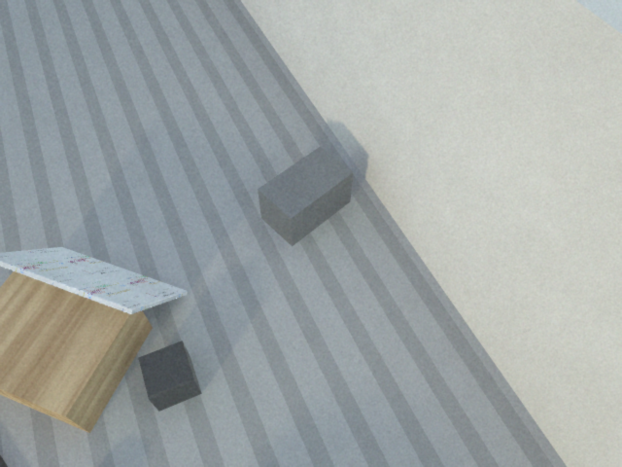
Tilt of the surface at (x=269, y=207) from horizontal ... 89 deg
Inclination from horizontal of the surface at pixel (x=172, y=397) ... 90 deg
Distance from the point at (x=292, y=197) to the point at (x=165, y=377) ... 18cm
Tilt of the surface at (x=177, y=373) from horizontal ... 0 deg
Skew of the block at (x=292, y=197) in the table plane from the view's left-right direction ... 43 deg
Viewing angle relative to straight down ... 35 deg
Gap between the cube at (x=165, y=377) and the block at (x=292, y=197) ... 13cm
